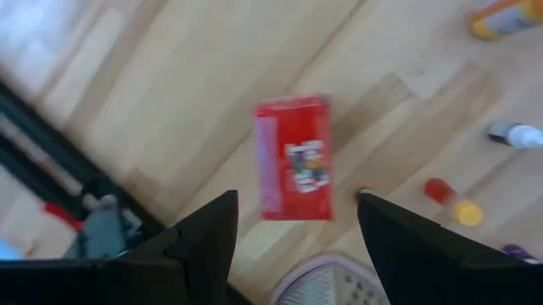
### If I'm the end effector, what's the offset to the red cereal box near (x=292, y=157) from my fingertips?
left: 0 centimeters, up: 0 centimeters and forward: 4 centimeters

